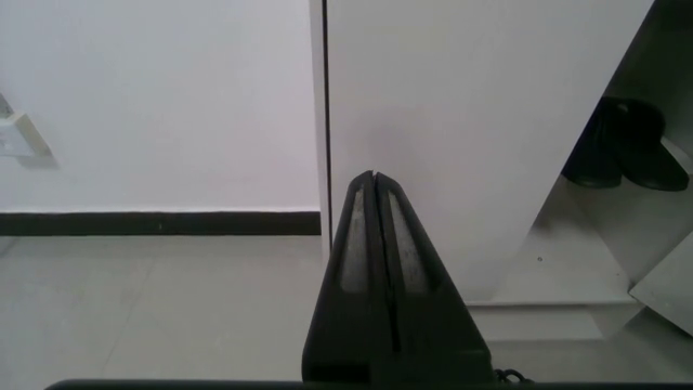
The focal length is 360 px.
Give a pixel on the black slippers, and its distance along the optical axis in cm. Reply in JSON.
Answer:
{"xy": [626, 146], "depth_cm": 51.2}

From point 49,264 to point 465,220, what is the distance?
3.122 ft

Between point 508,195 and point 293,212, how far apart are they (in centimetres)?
53.0

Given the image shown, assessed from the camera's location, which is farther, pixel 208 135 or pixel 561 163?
pixel 208 135

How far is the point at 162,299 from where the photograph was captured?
2.550ft

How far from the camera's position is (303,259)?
847mm

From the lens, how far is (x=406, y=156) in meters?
0.386

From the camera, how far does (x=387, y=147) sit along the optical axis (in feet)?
1.241

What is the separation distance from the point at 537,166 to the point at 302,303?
55.1 cm

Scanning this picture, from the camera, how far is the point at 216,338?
0.718 metres

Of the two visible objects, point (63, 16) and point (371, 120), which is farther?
point (63, 16)

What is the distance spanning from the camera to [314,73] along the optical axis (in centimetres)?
31.9

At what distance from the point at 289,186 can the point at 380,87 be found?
20.15 inches

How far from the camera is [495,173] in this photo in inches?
16.02

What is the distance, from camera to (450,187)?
0.420 m

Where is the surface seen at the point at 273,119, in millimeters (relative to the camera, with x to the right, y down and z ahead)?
(-140, -156, 698)

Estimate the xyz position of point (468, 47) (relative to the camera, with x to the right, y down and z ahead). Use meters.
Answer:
(0.109, -0.134, 0.310)

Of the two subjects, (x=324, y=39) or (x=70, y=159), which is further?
(x=70, y=159)
